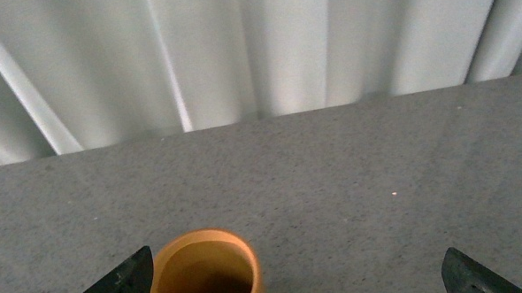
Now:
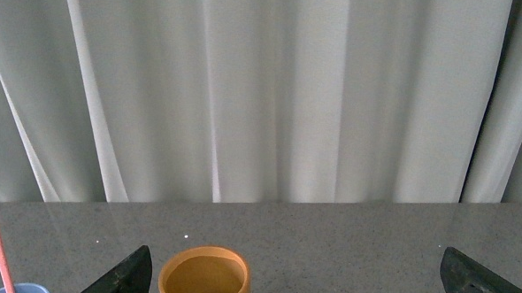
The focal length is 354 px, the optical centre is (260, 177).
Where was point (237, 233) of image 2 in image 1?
[221, 168]
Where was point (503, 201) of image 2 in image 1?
[515, 72]
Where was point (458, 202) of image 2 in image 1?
[465, 83]
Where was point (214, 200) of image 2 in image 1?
[185, 129]
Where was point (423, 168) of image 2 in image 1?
[426, 51]
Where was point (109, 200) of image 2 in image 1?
[59, 152]
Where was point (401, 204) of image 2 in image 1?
[401, 97]
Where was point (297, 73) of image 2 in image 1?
out of view
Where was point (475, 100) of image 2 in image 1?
out of view
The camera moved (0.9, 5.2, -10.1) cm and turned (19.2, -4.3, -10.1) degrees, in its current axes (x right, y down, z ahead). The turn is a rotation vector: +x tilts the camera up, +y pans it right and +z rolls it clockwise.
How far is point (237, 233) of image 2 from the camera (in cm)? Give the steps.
Same point in image 1: (221, 168)
Lens distortion: small
Corrected for the turn = (221, 168) rotated by (-19.2, 4.3, 10.1) degrees = (238, 285)
Shift in y = 285 - 233 = 52 px
Pixels from centre = 285 - 177 = 108 px
Depth = (focal length * move down - pixels from centre * move ahead) / shift = (354 * 5.2 - 108 * (-10.1)) / 52 = (1840.8 - (-1090.8)) / 52 = 2931.6 / 52 = 56.4 cm
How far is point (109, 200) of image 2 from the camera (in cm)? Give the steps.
Same point in image 1: (59, 152)
Lens distortion: small
Corrected for the turn = (59, 152) rotated by (-19.2, 4.3, 10.1) degrees = (87, 238)
Shift in y = 238 - 200 = 38 px
Pixels from centre = 238 - 177 = 61 px
Depth = (focal length * move down - pixels from centre * move ahead) / shift = (354 * 5.2 - 61 * (-10.1)) / 38 = (1840.8 - (-616.1)) / 38 = 2456.9 / 38 = 64.7 cm
